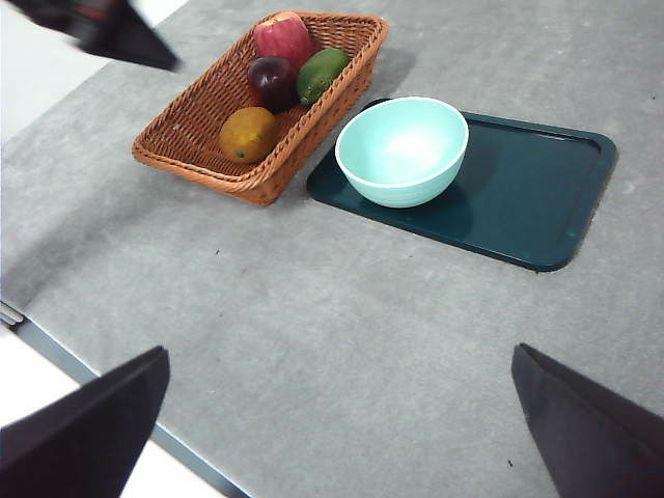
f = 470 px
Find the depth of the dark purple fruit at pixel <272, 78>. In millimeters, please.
531 mm
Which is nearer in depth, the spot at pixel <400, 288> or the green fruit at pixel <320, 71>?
the spot at pixel <400, 288>
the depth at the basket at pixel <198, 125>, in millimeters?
563 mm
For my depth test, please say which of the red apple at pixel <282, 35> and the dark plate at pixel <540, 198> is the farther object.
the red apple
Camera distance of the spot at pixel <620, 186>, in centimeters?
40.7 cm
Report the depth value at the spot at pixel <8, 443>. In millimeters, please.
77 mm
